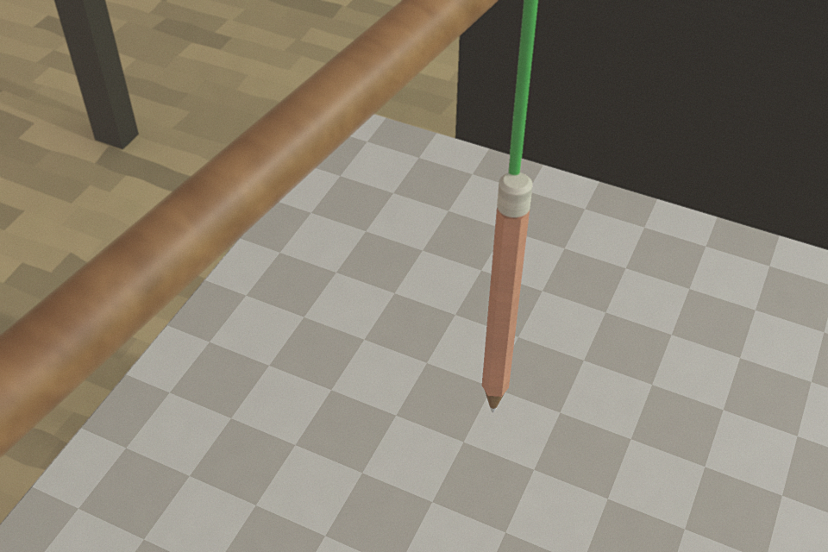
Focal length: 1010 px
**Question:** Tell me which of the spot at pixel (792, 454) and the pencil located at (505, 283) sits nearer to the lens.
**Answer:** Checking the spot at pixel (792, 454) against the pencil located at (505, 283), the one with less depth is the pencil located at (505, 283).

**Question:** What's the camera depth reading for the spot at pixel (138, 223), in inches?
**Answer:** From the lens, the spot at pixel (138, 223) is about 5.2 inches away.

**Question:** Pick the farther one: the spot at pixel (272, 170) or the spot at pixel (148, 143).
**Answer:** Of the spot at pixel (272, 170) and the spot at pixel (148, 143), the one farther from the camera is the spot at pixel (148, 143).

